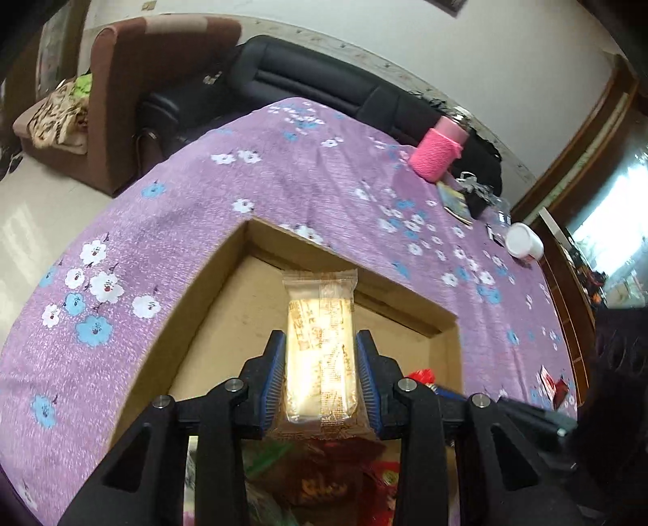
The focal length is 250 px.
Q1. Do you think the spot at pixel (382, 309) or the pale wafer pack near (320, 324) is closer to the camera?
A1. The pale wafer pack near (320, 324) is nearer.

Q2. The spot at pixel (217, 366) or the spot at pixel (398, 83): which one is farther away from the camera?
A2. That would be the spot at pixel (398, 83).

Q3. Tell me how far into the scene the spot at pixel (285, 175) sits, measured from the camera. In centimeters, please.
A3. It's about 27cm away.

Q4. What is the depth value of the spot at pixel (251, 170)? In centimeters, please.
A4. Estimated at 25cm.

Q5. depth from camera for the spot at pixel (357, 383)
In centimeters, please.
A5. 10cm.

